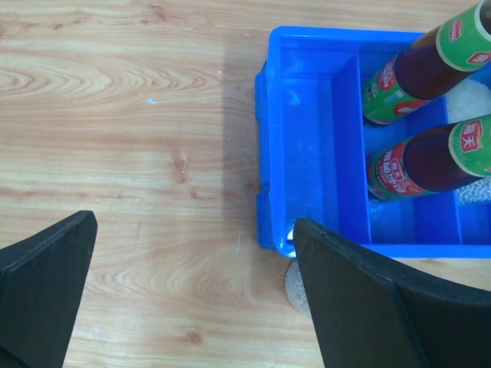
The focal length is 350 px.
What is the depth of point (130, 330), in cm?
33.6
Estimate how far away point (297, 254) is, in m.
0.145
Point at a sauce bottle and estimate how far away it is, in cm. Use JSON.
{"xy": [449, 54], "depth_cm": 24.6}
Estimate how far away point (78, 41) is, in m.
0.381
